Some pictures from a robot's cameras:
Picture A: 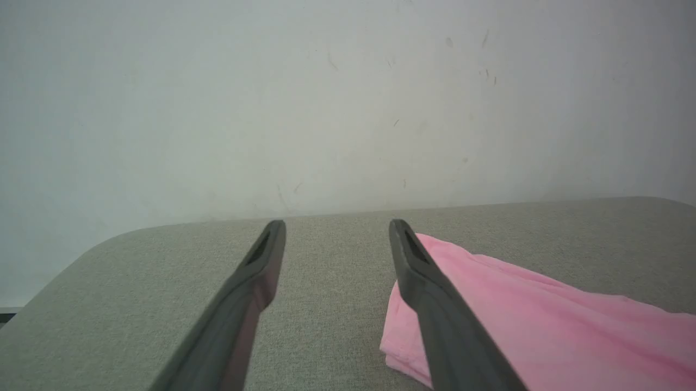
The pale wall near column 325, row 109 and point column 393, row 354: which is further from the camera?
pale wall near column 325, row 109

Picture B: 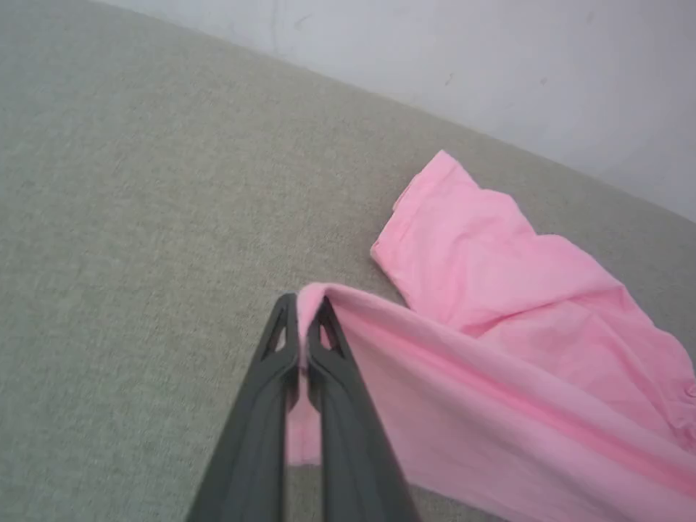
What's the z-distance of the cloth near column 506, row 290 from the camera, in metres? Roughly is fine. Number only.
0.27

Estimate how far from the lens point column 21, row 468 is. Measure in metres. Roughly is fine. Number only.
0.15

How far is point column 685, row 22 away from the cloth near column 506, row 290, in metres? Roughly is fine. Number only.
0.49

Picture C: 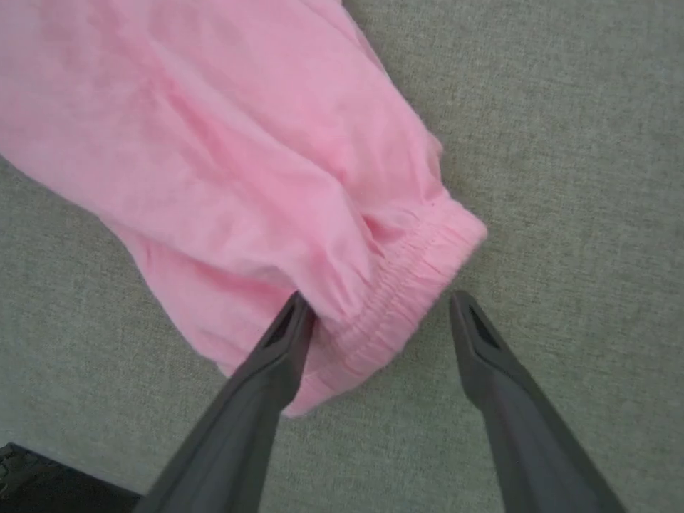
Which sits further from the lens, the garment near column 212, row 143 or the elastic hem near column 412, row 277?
garment

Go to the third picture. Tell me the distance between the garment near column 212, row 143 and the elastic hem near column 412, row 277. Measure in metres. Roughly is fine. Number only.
0.10

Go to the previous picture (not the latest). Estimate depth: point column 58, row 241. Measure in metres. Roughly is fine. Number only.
0.20

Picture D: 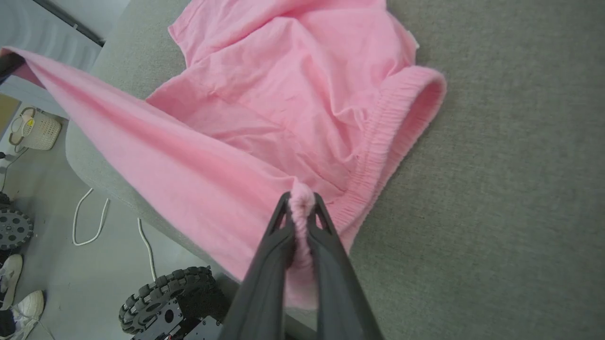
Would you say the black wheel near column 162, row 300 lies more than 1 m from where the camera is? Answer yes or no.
no

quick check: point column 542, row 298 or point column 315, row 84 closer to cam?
point column 542, row 298

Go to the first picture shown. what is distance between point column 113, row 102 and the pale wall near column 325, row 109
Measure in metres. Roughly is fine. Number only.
0.38

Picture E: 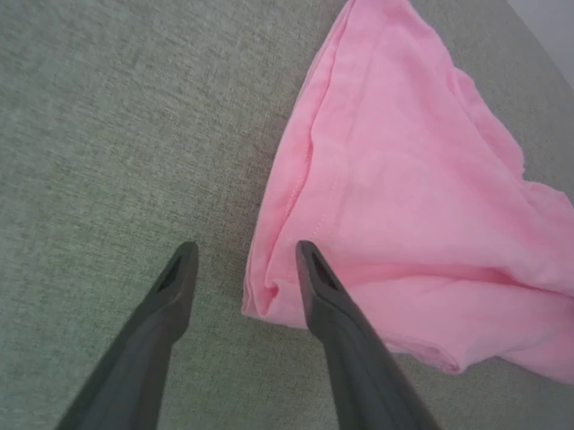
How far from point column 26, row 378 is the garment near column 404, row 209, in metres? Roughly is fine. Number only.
0.19

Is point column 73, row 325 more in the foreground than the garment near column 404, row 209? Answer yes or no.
yes

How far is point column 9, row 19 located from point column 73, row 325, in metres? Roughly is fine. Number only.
0.12

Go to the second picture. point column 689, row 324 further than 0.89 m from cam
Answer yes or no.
no

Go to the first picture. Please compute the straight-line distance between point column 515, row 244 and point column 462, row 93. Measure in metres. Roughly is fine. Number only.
0.30

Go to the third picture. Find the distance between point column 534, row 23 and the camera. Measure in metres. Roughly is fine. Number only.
0.15

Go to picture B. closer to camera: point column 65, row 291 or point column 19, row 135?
point column 65, row 291

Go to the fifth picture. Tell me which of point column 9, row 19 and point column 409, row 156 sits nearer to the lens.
point column 9, row 19

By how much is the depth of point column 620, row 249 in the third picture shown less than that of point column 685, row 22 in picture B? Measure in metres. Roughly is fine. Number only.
0.34

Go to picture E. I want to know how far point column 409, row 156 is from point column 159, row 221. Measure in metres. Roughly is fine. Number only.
0.15

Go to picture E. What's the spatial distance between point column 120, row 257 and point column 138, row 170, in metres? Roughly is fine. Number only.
0.04

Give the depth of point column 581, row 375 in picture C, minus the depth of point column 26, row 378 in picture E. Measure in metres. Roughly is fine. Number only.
0.03

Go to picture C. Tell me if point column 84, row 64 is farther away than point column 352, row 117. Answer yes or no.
yes

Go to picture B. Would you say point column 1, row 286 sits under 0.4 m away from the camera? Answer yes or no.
yes

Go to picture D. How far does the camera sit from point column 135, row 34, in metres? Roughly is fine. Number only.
0.41

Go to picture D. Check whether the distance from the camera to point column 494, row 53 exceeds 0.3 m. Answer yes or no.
no

